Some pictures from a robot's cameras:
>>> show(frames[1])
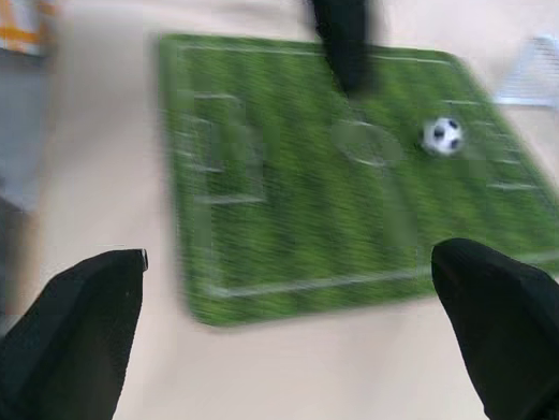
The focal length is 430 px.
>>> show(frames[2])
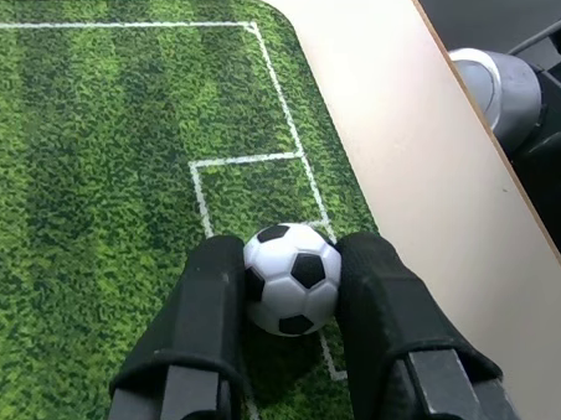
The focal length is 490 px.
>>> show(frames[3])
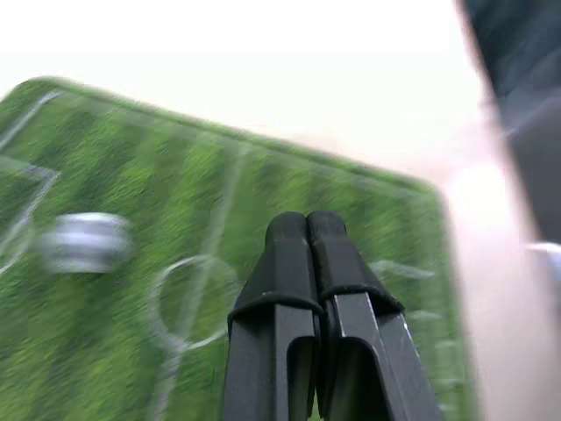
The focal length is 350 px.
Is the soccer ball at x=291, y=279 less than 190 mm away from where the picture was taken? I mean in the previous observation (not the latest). Yes.
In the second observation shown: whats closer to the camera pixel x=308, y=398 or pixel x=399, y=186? Pixel x=308, y=398.
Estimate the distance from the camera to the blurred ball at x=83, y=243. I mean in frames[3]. 131 mm.
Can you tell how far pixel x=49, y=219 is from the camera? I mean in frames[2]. 103 mm.
